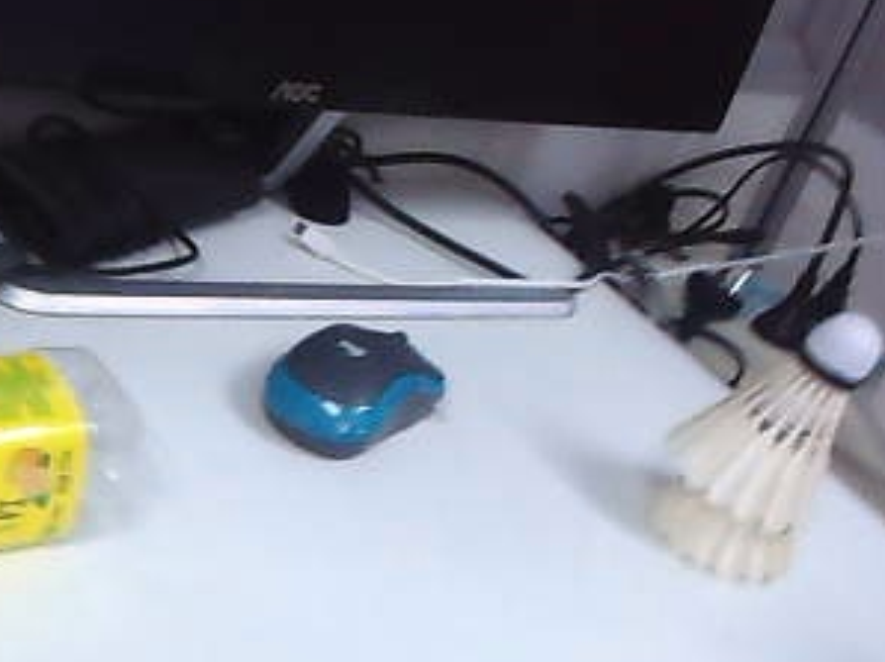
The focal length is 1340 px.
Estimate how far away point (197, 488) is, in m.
0.52
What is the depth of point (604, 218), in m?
0.89
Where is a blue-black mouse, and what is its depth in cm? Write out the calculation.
Location: (348, 387)
Endpoints: (319, 331), (380, 439)
Apparent span = √((380 − 319)² + (439 − 331)²) = 124 px
True span ≈ 5.4 cm
Depth = focal length × true span / apparent span = 1340 × 5.4 / 124 = 58.4 cm
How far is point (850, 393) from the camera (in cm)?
52.8
